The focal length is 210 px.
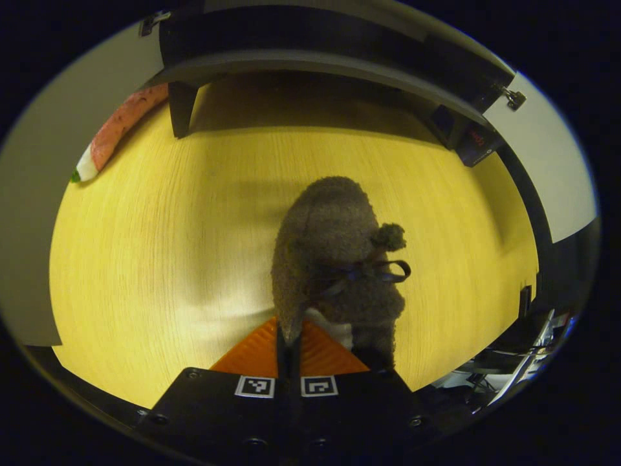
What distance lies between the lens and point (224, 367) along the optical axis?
74 mm

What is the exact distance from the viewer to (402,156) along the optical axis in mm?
267

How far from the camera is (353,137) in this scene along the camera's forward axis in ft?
0.85

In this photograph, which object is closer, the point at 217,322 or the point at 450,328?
the point at 217,322

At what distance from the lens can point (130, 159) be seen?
0.18 meters

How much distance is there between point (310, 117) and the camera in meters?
0.26

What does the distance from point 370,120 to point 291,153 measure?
174mm

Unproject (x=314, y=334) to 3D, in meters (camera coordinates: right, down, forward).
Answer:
(0.004, 0.075, 0.119)

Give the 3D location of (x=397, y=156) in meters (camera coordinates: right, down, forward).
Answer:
(0.129, -0.124, 0.264)

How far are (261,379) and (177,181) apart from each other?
0.735 ft

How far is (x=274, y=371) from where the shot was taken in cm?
7.6

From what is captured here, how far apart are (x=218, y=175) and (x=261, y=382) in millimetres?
213

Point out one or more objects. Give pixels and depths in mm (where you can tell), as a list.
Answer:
- yellow wooden floor [167,246]: 165 mm
- fuzzy grey-brown shoe [334,239]
- orange carrot-shaped toy [118,129]

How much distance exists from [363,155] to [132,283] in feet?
1.05

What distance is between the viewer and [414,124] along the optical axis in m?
0.32

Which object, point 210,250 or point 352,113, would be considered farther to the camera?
point 352,113

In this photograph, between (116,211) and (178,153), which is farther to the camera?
(178,153)

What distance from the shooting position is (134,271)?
14.8cm
